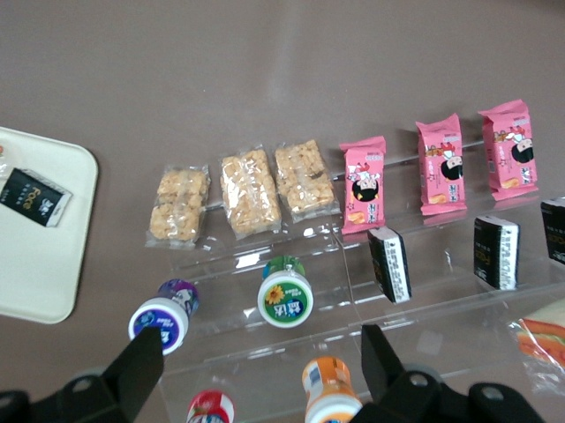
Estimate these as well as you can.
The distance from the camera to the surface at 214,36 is 463mm.
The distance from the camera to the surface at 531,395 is 533mm.
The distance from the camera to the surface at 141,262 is 496mm.
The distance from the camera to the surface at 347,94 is 477mm.
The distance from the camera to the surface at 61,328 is 503mm.
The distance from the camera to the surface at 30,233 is 485mm.
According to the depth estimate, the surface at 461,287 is 511mm from the camera.
